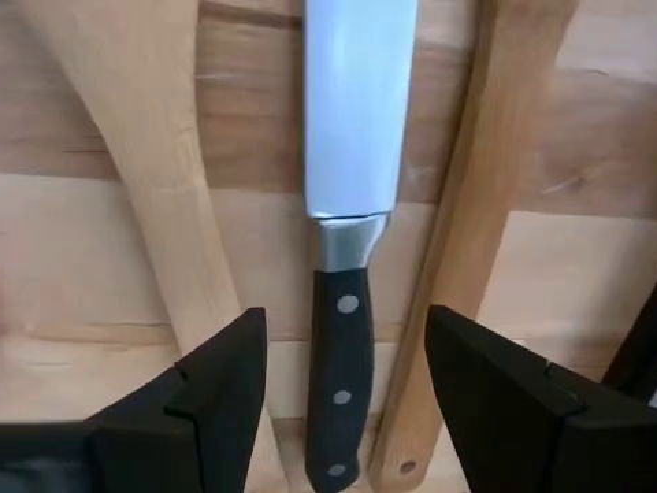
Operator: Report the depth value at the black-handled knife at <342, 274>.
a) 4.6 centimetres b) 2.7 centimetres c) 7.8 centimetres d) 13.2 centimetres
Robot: d)
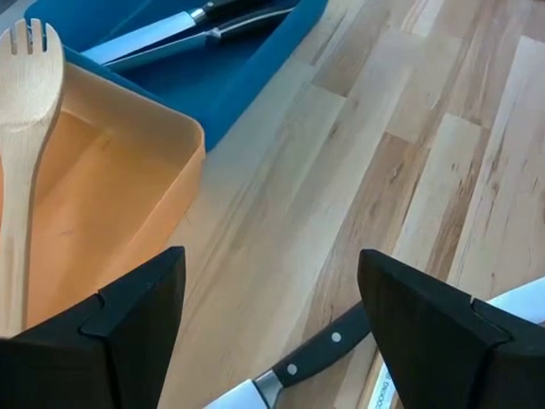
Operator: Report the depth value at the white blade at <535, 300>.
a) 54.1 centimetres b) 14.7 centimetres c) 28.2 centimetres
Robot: c)
